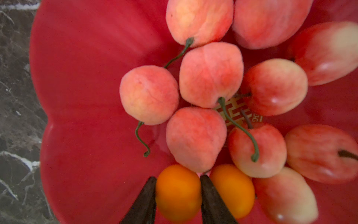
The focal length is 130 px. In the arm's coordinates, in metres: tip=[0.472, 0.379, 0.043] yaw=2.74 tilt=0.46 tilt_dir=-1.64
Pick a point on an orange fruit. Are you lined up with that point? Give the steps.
Orange fruit: pixel (178, 194)
Where the gripper would land: (179, 183)
Gap right in the picture: about 0.002 m
Gap up in the picture: about 0.005 m (measured in the arm's xy plane; from this camera angle, the point appears below the landing spot)
Picture right, in the arm's axes = (cos(yaw), sin(yaw)) = (cos(2.74), sin(2.74)) = (-0.920, 0.391)
Picture up, in the arm's axes = (-sin(yaw), cos(yaw)) = (-0.391, -0.920)
Move = gap right * picture right + gap up * picture up = 0.002 * (-0.920, 0.391) + 0.005 * (-0.391, -0.920) = (-0.004, -0.004) m
Target = tip + move = (0.472, 0.379) + (-0.004, -0.004) = (0.468, 0.375) m
Length of the move = sqrt((-0.004)^2 + (-0.004)^2) = 0.006 m
Lined up (within 0.02 m)? 0.006 < 0.02, so yes
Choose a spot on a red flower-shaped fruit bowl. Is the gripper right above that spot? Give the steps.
Red flower-shaped fruit bowl: pixel (87, 87)
Where the gripper would land: (179, 183)
Gap right in the picture: about -0.064 m
Gap up in the picture: about 0.066 m
Picture right, in the arm's axes = (cos(yaw), sin(yaw)) = (cos(2.74), sin(2.74)) = (-0.920, 0.391)
Picture up, in the arm's axes = (-sin(yaw), cos(yaw)) = (-0.391, -0.920)
Move = gap right * picture right + gap up * picture up = -0.064 * (-0.920, 0.391) + 0.066 * (-0.391, -0.920) = (0.033, -0.086) m
Target = tip + move = (0.472, 0.379) + (0.033, -0.086) = (0.505, 0.293) m
Length of the move = sqrt(0.033^2 + (-0.086)^2) = 0.092 m
Lined up (within 0.02 m)? 0.092 >= 0.02, so no
